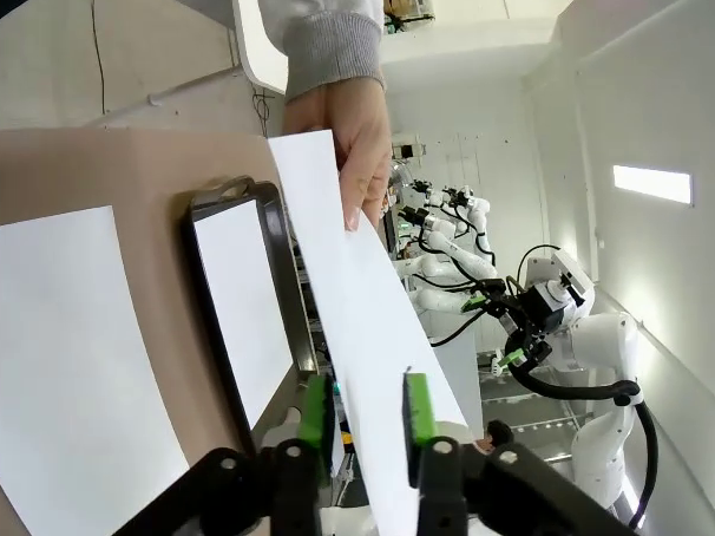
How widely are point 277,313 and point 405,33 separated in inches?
159.11

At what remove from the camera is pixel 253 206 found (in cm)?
66.2

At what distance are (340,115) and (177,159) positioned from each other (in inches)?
11.37

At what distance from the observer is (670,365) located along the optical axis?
7.839 ft

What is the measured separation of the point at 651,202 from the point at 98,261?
3.230 m

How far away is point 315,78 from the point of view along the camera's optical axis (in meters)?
0.273

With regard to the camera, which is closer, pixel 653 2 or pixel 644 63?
pixel 653 2

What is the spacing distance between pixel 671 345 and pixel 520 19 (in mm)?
3382

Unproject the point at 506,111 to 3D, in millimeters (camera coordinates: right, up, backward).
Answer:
(1762, 1847, -4597)

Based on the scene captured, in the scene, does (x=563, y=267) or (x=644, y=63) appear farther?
(x=644, y=63)

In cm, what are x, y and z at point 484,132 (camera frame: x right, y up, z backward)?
(149.1, 158.9, -469.5)

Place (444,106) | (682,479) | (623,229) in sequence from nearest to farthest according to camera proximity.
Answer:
(682,479) → (623,229) → (444,106)

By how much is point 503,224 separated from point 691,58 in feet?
10.976

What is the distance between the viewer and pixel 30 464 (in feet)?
0.719

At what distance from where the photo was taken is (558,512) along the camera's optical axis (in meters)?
0.074

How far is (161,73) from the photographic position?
180.0cm

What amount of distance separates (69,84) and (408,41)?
348.2 centimetres

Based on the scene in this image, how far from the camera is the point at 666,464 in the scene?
229.6cm

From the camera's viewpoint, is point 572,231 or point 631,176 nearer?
point 631,176

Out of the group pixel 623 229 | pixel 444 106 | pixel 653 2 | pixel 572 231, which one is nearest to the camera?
pixel 653 2

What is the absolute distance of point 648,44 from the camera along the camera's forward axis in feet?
6.743

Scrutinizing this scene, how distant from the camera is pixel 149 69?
5.628ft

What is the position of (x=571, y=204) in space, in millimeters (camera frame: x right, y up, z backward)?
(2271, 671, -4101)
